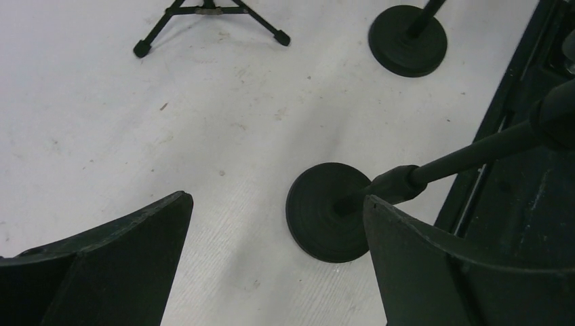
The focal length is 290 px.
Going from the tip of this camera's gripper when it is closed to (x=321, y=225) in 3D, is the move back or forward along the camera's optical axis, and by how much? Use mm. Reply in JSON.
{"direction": "forward", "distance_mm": 174}

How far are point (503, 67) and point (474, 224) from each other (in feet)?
0.781

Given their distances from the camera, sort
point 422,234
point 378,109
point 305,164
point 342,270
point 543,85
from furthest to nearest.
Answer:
point 543,85 > point 378,109 > point 305,164 > point 342,270 > point 422,234

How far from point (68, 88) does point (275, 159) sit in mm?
265

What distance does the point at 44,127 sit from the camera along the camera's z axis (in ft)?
1.101

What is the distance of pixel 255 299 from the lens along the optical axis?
0.305 m

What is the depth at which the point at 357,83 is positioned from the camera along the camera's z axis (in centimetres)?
38.7

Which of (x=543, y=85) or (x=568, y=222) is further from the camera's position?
(x=543, y=85)

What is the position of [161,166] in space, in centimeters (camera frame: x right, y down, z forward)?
(-14.2, -0.1, 33.5)

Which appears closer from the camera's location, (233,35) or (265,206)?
(265,206)

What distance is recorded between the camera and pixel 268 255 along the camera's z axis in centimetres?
31.8

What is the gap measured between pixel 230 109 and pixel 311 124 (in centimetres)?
10.2

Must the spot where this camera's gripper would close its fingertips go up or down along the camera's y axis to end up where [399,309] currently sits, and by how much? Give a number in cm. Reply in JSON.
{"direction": "down", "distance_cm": 3.2}

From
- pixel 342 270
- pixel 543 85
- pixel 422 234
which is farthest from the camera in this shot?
pixel 543 85

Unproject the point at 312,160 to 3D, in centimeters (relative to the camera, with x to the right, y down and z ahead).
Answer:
(3.2, -0.7, 35.2)

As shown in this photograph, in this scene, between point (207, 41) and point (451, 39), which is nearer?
point (207, 41)

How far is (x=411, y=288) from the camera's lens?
9.1 cm

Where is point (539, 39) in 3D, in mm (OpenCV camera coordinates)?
(380, -191, 435)

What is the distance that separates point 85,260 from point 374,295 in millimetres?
307

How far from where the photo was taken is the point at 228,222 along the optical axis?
324 millimetres

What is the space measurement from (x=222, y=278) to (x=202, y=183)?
10.5 cm

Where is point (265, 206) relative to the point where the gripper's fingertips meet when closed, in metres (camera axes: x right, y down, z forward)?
(-0.018, 0.028, 0.183)

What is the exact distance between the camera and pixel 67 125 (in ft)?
1.111

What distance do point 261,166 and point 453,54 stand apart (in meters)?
0.319

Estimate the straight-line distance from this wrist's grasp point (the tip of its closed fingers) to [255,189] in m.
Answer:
0.190

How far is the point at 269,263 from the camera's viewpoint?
0.316 meters

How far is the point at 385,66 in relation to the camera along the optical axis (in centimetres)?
39.7
